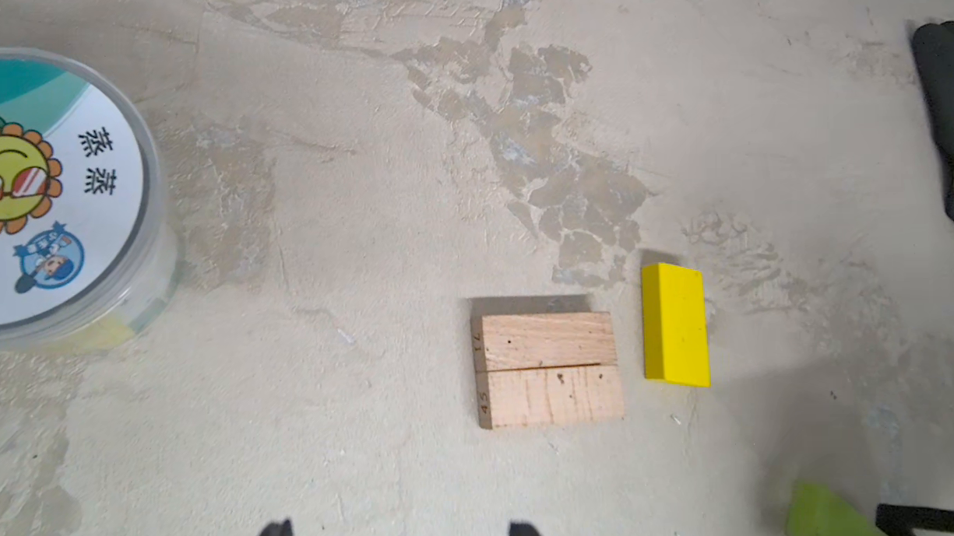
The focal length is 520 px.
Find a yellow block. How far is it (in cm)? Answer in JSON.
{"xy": [677, 356], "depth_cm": 28.3}
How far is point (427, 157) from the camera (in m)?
0.289
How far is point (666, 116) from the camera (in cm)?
35.0
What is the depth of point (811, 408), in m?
0.317
